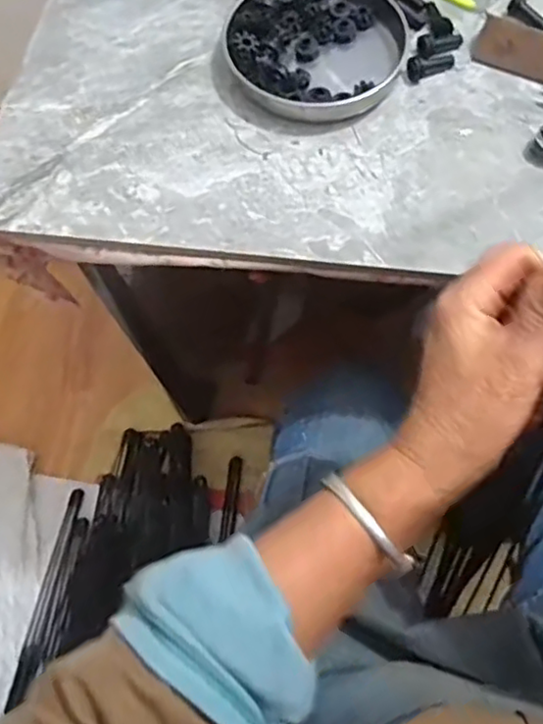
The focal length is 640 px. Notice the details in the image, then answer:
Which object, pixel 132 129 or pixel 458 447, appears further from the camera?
pixel 132 129

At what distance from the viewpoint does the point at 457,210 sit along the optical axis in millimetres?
429

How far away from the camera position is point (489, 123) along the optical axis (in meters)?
0.453

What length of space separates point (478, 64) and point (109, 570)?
0.861 m

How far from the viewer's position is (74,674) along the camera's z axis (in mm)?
306

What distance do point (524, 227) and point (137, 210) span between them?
270 mm

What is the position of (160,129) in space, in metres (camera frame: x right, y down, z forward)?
(-0.082, -0.175, 0.467)

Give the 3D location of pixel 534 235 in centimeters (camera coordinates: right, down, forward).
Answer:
(18.5, -8.9, 41.9)

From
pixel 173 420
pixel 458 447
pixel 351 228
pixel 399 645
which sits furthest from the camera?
pixel 173 420

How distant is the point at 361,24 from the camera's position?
0.484m

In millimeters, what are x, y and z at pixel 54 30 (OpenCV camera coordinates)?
(-176, -272, 511)

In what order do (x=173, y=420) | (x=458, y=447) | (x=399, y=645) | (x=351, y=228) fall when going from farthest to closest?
(x=173, y=420)
(x=399, y=645)
(x=351, y=228)
(x=458, y=447)

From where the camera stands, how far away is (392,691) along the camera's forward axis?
0.482 meters

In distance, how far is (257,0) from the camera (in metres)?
0.479

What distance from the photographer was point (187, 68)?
19.08 inches

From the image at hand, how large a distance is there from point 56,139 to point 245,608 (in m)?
0.350

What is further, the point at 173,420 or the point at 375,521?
the point at 173,420

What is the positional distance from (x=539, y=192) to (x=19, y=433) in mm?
1025

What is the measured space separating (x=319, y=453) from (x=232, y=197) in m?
0.240

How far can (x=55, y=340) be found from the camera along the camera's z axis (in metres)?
1.200

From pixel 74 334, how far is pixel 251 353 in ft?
1.050

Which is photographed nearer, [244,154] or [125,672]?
[125,672]

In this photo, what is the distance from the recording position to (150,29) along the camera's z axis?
50.3 centimetres
